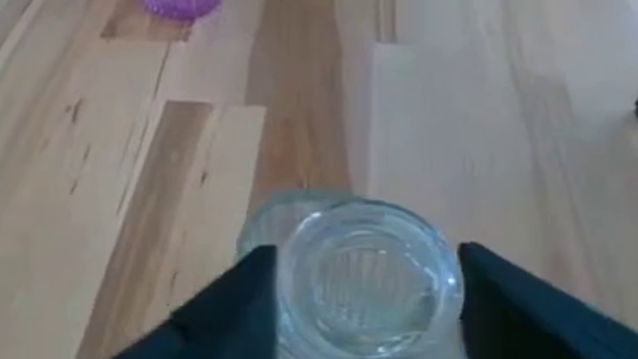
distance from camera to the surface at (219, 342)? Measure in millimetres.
67
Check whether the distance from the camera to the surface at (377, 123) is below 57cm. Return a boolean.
True
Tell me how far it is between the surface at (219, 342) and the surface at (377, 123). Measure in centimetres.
17.7
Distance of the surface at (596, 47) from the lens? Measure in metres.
0.265
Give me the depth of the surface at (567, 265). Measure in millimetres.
195
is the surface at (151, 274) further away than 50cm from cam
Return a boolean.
False
